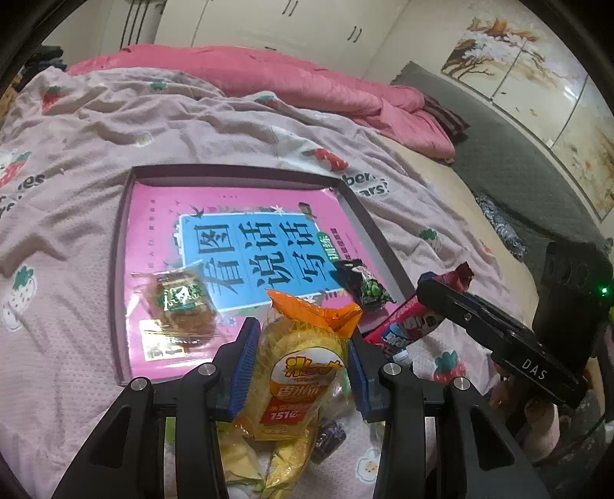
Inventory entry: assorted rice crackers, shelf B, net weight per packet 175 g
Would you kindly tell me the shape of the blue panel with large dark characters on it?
Roughly rectangular
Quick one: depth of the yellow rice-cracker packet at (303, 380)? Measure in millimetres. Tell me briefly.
Maybe 94 millimeters.
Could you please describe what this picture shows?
A robot or hand-held gripper holds a snack packet over a bed, where a shallow box and other packaged items lie on a patterned cover, while a second gripper on the right holds a red packet.
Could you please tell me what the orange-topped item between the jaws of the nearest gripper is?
It is a packaged snack in a plastic wrapper.
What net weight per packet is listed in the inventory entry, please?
The listed net weight per packet is 175 g.
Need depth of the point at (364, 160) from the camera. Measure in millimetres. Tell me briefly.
493 millimeters or so.
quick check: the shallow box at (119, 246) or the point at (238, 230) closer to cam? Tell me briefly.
The shallow box is nearer the lens.
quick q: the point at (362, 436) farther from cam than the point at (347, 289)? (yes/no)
no
